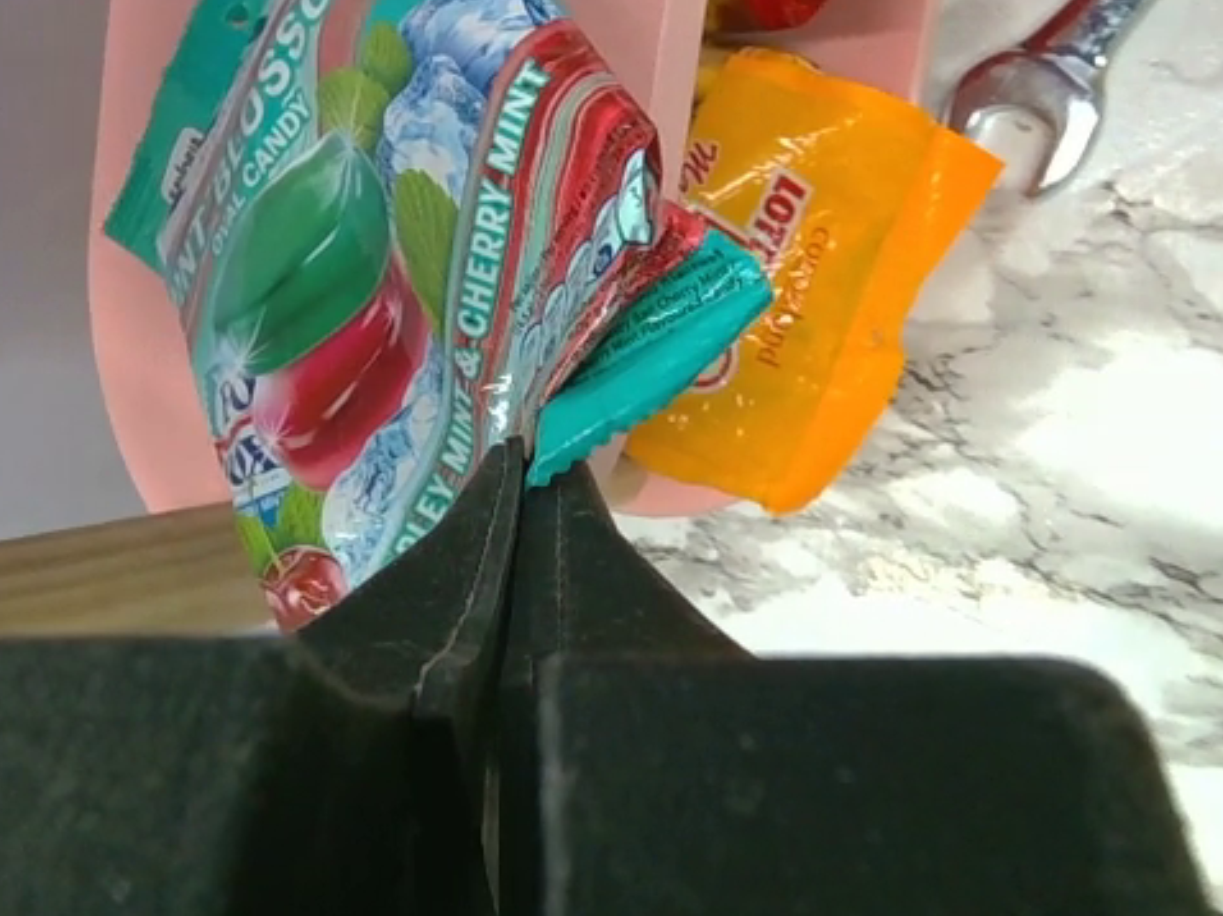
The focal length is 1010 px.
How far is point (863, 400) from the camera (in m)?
0.31
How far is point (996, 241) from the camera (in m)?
0.34
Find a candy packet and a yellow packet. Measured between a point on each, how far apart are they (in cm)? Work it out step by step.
Candy packet: pixel (397, 211), depth ≈ 16.6 cm
Yellow packet: pixel (817, 167), depth ≈ 28.2 cm
Offset in the image plane ≈ 10.1 cm
Depth offset = 28.2 - 16.6 = 11.6 cm
Total distance = sqrt(offset in the image plane^2 + depth offset^2) = sqrt(10.1^2 + 11.6^2) = 15.4 cm
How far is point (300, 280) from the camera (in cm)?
18.2
